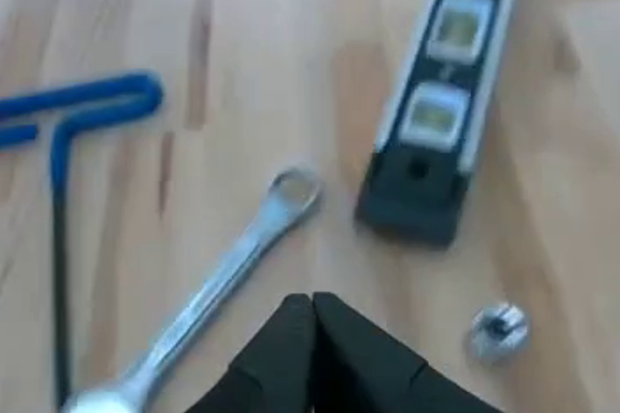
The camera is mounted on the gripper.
* **fingertip-to-black bar-shaped level at pixel (439,71) distance:** 18.2 cm
* **Euclidean distance to the silver wrench at pixel (208,296) from fingertips:** 10.9 cm
